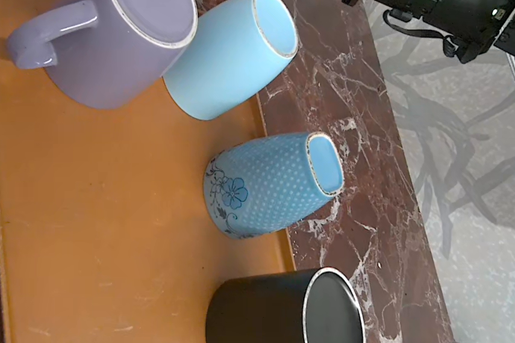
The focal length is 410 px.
> How far is the small blue flowered cup located at [269, 182] from where the picture was taken in cm? A rough figure will do. Answer in JSON.
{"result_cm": 32}
> From end to end, how long is the small blue flowered cup located at [269, 182] in cm? A rough figure will do. Answer in JSON.
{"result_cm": 12}
